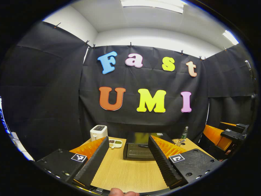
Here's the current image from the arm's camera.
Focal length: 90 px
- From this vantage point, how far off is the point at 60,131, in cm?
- 57.8 centimetres
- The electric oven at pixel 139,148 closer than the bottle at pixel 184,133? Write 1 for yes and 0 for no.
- 1
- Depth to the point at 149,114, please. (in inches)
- 35.6 inches
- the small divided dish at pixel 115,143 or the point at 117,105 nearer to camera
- the small divided dish at pixel 115,143
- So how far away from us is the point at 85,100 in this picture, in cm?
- 86.8 centimetres
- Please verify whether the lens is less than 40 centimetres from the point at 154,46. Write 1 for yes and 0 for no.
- 0
